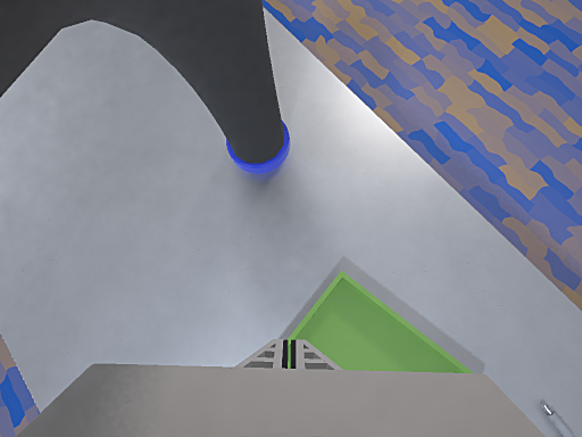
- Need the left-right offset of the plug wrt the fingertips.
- Right 28.7 cm
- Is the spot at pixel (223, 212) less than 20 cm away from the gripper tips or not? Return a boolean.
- False
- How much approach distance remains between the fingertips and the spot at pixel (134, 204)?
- ~38.1 cm
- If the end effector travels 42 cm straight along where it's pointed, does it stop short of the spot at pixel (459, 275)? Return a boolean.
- False
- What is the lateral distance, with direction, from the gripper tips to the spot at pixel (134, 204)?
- Left 22.5 cm
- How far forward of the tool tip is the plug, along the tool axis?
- ~22.7 cm
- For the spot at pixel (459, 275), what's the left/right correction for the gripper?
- Right 20.9 cm
